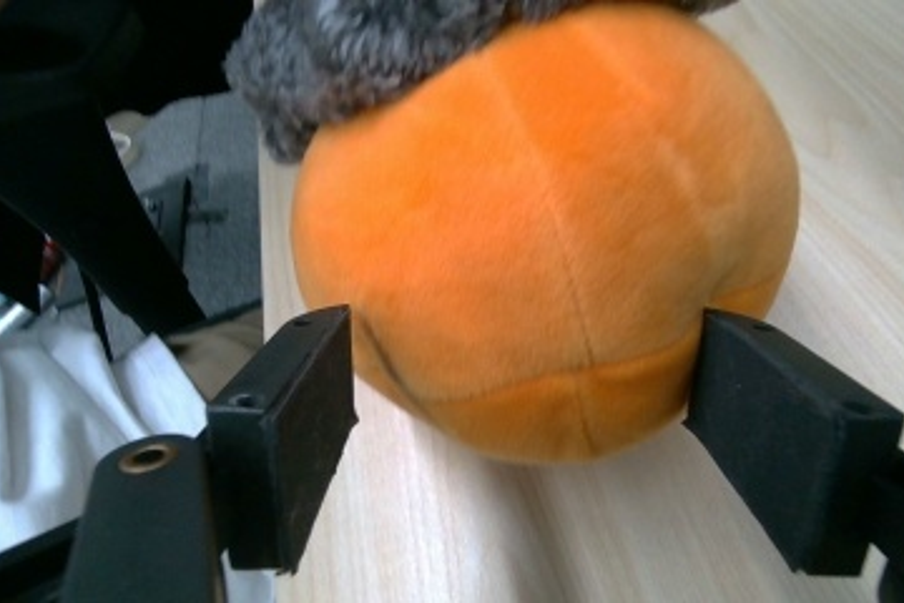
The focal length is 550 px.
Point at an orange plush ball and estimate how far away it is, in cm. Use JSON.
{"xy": [538, 252], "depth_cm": 9.8}
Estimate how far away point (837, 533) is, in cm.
6.8
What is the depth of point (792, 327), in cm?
18.0
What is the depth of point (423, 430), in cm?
18.8
